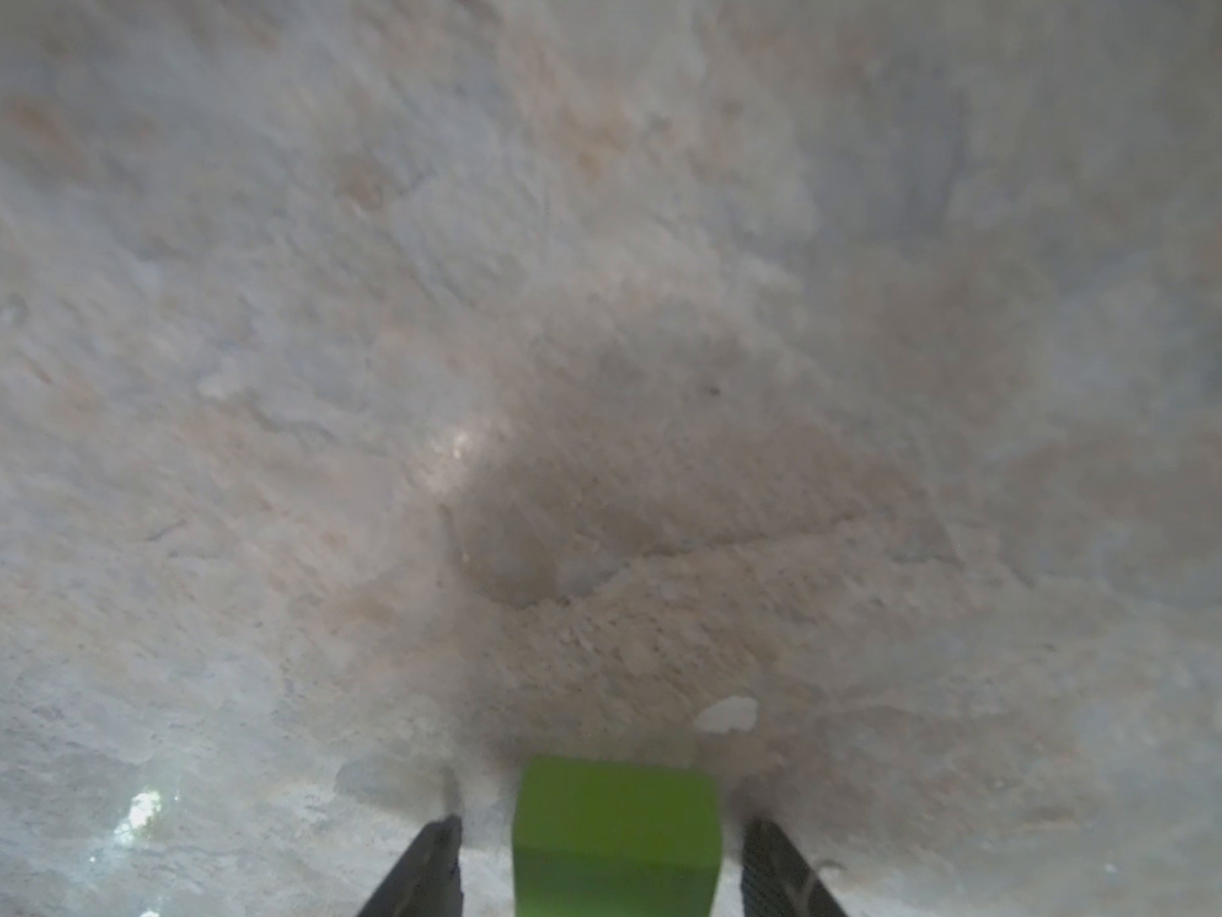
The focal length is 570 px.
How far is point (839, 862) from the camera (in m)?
0.097
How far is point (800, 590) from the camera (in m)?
0.076
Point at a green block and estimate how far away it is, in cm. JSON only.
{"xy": [619, 838], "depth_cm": 7.9}
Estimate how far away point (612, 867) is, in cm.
7.8
